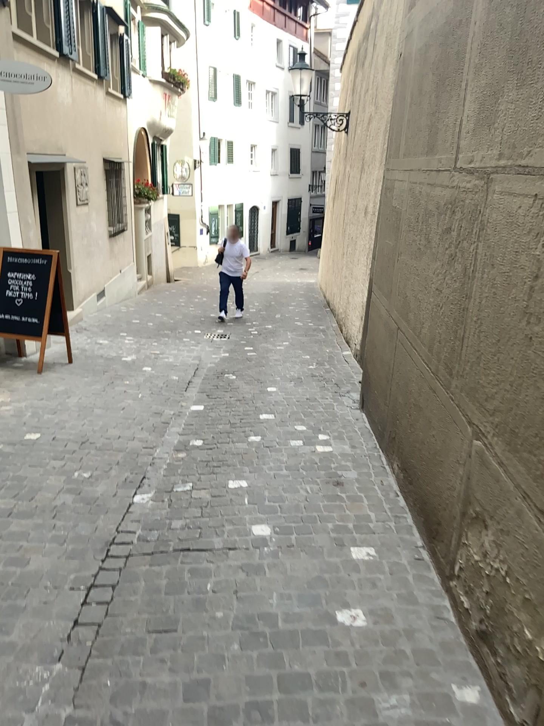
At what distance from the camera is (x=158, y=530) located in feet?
9.43

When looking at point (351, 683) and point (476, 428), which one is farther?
point (476, 428)

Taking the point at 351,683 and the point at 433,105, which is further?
the point at 433,105

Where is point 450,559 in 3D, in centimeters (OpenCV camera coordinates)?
(70, 79, 236)

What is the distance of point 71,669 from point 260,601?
72 centimetres

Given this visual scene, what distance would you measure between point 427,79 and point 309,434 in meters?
2.36

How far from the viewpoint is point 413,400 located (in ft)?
10.5

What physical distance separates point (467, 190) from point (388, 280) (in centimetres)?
175

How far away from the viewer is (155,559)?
8.64ft

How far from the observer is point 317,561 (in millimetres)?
2631

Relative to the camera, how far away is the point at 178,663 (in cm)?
200

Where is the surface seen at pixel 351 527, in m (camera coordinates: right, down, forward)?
(0.39, 0.84, 2.94)

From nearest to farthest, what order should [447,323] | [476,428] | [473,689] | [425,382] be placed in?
[473,689] → [476,428] → [447,323] → [425,382]

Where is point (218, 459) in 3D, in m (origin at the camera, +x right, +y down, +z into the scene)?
(-0.33, 0.65, 3.77)

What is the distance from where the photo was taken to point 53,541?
9.00 feet

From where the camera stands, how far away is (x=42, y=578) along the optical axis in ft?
8.09

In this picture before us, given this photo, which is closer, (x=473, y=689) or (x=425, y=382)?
(x=473, y=689)

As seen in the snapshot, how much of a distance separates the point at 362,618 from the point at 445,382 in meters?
1.02

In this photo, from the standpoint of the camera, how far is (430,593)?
7.91ft

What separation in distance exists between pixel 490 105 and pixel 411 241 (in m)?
1.28

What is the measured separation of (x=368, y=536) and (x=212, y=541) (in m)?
0.73

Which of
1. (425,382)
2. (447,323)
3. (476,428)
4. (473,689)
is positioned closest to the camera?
(473,689)

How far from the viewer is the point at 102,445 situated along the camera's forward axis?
12.9 feet
